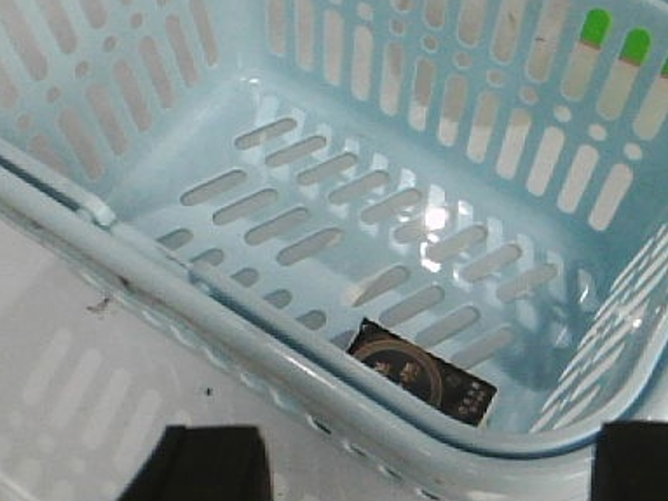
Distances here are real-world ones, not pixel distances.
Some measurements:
how far is it point 190,259 to point 614,395 277 mm or so.
I want the depth gap: how far behind point 614,395 is point 293,180? Depth difference is 249 mm.
how far away is point 63,198 from the camera in this shot Around 276 mm.
Looking at this photo, what's the depth of point 511,247? About 468 mm from the camera.
